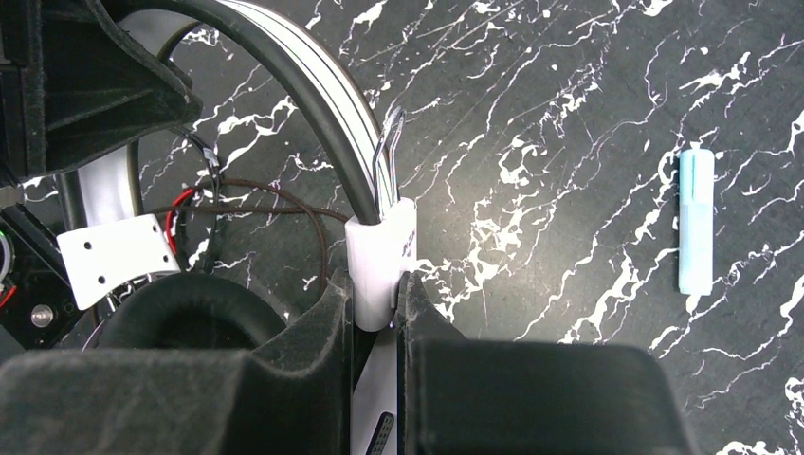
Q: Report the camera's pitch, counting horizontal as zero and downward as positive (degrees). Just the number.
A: 84
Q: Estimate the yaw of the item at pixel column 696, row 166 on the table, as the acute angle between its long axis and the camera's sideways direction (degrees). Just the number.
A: 88
